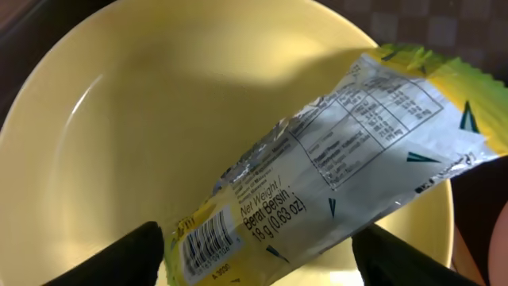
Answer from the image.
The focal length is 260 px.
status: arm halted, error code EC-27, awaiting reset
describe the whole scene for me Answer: A snack packet, mostly white on its back with yellow and green at the ends, lies across a round cream or pale yellow plate or shallow dish. Its printed back, with a barcode and nutrition table, faces the camera. Two dark, blurry gripper fingers come in from the bottom, and the surface around the dish is dark.
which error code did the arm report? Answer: EC-27
Fingertips to the green-and-yellow snack wrapper at column 333, row 159: how far in m? Answer: 0.041 m.
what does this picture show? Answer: A wrist-camera view of a small white, yellow and green snack packet on a round pale yellow dish, with dark gripper fingers at the bottom edge.
